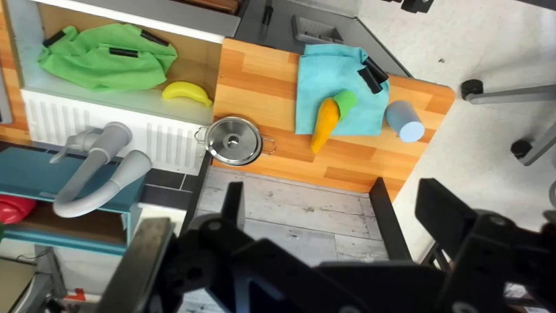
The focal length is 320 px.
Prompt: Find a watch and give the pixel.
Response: not in this picture

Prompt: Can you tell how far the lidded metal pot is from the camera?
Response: 555 mm

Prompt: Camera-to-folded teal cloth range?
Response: 518 mm

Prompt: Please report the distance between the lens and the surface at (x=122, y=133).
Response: 608 mm

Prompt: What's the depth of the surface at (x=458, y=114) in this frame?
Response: 1185 mm

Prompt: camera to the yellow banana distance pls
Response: 611 mm

